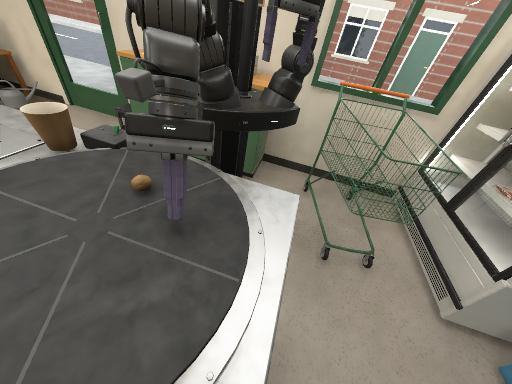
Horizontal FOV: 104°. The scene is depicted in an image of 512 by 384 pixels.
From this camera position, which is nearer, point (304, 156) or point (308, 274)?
point (308, 274)

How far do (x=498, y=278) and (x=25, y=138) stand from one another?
2.00 m

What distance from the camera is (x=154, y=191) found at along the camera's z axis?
402 mm

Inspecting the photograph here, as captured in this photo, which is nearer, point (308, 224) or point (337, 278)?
point (337, 278)

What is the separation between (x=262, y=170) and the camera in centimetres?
226.5

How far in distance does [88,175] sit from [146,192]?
13.0 centimetres

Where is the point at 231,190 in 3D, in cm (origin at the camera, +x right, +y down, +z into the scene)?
(-5.4, -0.3, 44.3)

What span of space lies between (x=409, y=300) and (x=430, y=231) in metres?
0.57

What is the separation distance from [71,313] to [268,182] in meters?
1.92

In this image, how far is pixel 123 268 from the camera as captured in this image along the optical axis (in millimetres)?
277

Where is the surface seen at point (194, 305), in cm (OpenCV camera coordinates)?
(-7.9, 14.5, 25.6)

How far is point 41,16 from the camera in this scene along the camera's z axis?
7.141ft

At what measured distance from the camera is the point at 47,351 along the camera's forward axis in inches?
7.98

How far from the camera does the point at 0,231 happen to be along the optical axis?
11.41 inches

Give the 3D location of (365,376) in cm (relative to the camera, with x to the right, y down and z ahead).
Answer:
(53.8, 90.7, 98.3)

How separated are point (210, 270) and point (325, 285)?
4.112 ft

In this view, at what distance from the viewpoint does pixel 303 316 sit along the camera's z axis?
1149mm

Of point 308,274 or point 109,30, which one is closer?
point 308,274

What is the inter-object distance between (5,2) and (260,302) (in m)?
4.01

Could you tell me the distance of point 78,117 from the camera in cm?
253.7

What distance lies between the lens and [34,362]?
195 millimetres

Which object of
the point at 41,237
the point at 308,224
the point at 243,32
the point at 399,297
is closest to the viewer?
the point at 41,237

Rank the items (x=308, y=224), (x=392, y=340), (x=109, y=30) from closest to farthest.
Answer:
(x=392, y=340) < (x=308, y=224) < (x=109, y=30)
